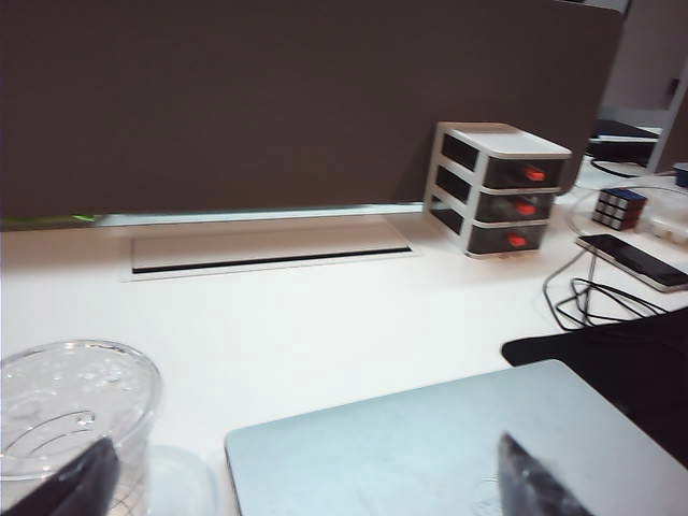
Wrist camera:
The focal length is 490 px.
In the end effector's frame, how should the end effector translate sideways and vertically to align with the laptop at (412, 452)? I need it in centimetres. 5.1 to the right, then 21.6 down
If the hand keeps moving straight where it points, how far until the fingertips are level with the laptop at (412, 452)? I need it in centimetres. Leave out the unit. 18.0
